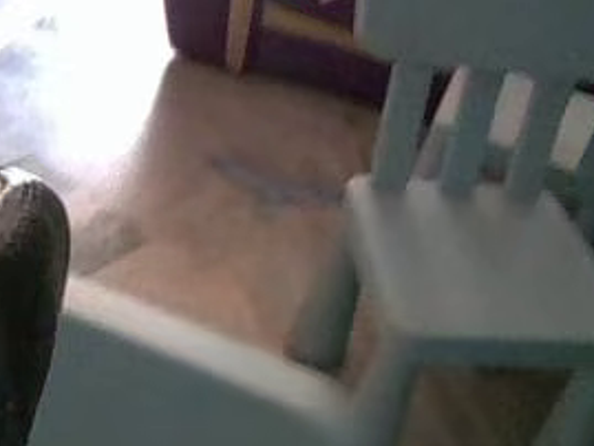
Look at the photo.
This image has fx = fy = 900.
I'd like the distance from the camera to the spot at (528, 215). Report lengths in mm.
1111

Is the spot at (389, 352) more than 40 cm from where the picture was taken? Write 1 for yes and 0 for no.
1

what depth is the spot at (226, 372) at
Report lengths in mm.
329

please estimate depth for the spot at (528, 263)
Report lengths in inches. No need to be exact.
40

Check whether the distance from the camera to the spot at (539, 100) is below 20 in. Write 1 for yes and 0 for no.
0

